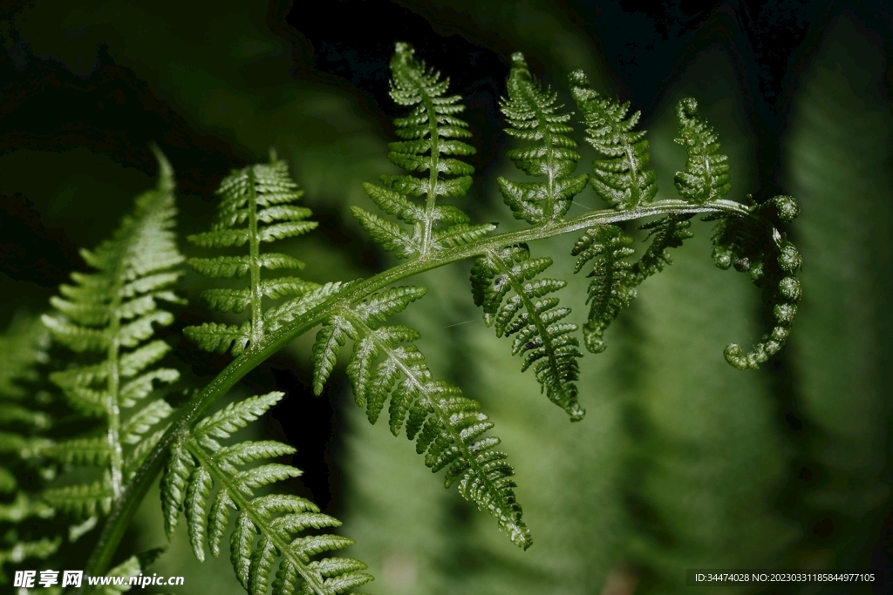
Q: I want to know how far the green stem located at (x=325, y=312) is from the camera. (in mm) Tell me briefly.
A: Roughly 137 mm from the viewpoint.
